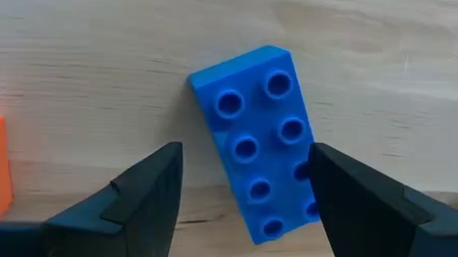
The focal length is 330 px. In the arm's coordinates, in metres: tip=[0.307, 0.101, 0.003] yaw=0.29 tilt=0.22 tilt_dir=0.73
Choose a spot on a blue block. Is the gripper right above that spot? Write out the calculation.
Blue block: at (261, 142)
Going straight down, the gripper lands at: (252, 159)
Error right in the image ≈ 0.004 m
Error up in the image ≈ 0.005 m
Image right, in the arm's axes = (cos(yaw), sin(yaw)) = (cos(0.29), sin(0.29)) = (0.958, 0.286)
Image up, in the arm's axes = (-sin(yaw), cos(yaw)) = (-0.286, 0.958)
Move = error right * image right + error up * image up = 0.004 * (0.958, 0.286) + 0.005 * (-0.286, 0.958) = (0.002, 0.006) m
Target = tip + move = (0.307, 0.101) + (0.002, 0.006) = (0.309, 0.107) m
Length of the move = sqrt(0.002^2 + 0.006^2) = 0.006 m
Lined up (within 0.02 m)? 0.006 < 0.02, so yes
